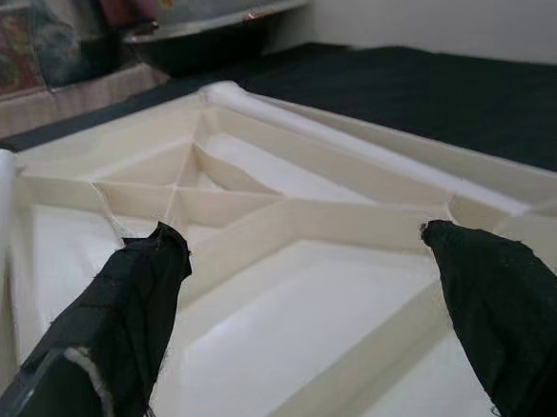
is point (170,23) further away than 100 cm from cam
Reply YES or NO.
NO

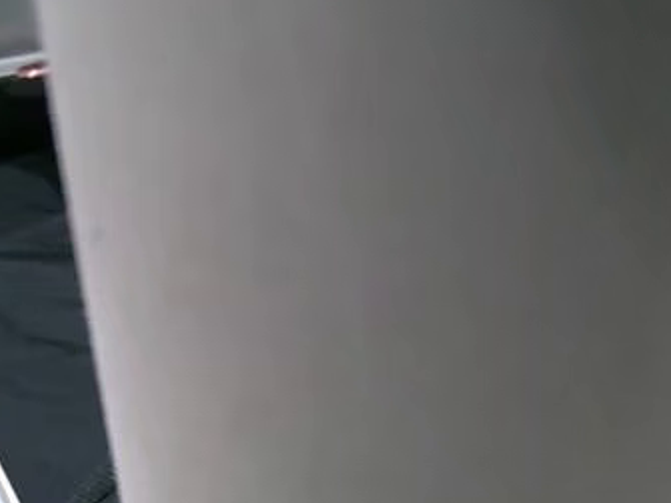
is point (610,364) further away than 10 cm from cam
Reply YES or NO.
NO

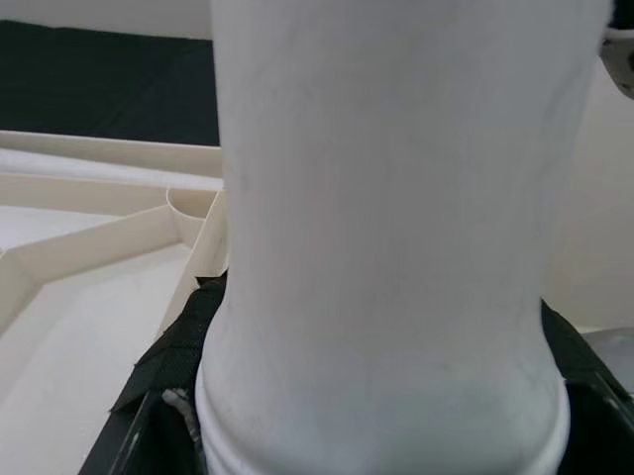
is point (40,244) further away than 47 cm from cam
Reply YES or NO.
NO

